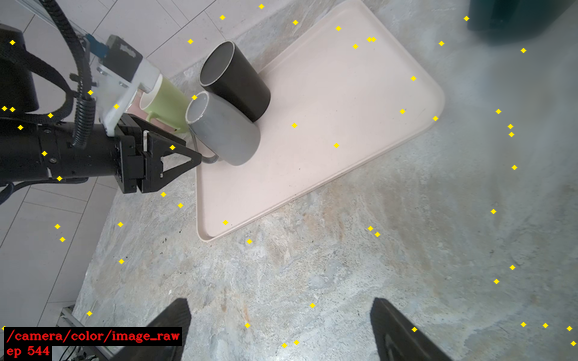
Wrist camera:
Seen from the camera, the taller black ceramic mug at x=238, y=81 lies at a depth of 315 millimetres.
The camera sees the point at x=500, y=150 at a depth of 184 millimetres.
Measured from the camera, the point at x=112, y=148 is 228 millimetres away.
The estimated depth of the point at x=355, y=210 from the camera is 237 millimetres.
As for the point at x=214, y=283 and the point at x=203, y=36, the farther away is the point at x=203, y=36.
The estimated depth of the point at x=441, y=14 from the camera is 251 millimetres.
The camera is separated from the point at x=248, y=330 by 263 millimetres.
